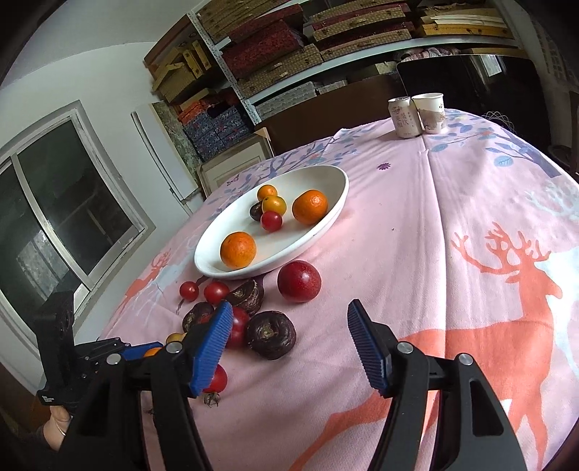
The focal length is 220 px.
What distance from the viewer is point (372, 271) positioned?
0.191m

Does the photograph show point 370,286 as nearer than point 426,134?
Yes

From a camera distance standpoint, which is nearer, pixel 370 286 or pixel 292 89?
pixel 370 286

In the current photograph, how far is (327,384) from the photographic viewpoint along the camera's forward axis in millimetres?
128

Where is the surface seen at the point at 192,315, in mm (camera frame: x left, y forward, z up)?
(115, 233, -80)

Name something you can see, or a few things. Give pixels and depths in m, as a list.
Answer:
- paper cup (430, 113): 0.330 m
- can (402, 118): 0.376 m
- dark fruit (271, 334): 0.167 m
- red plum (299, 282): 0.188 m

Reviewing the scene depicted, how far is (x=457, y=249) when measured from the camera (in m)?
0.155

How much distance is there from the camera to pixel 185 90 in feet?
4.074

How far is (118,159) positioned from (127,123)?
29.8 centimetres

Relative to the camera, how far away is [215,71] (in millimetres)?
1184

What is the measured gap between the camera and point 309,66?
0.935 metres

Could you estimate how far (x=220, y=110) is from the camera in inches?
55.96

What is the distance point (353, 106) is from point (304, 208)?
1.091 metres

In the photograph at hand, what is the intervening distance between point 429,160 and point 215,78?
1739 mm

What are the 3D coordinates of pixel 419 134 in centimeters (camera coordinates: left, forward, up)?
(-28.3, 38.6, 24.7)

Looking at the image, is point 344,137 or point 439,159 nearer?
point 439,159

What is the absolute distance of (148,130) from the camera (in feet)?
3.954

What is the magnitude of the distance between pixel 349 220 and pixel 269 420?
0.233 meters
